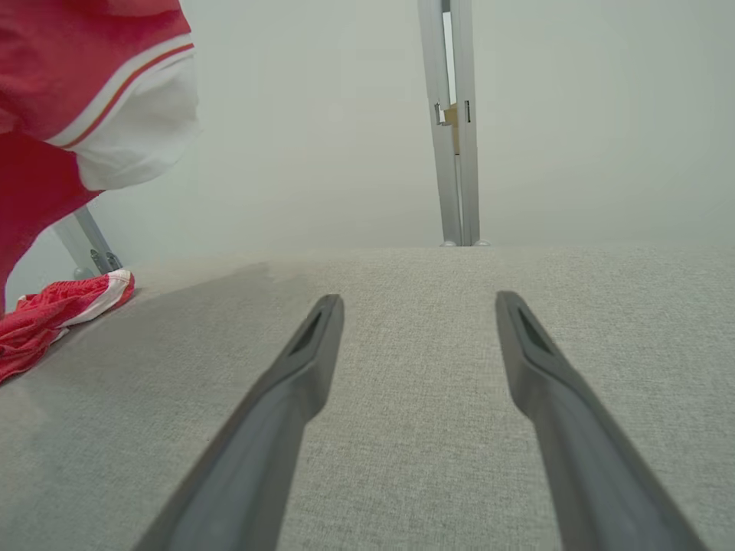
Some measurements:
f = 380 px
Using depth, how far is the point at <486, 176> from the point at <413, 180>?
139mm
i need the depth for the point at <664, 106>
529mm
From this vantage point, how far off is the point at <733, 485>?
163mm
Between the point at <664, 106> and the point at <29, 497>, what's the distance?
838mm
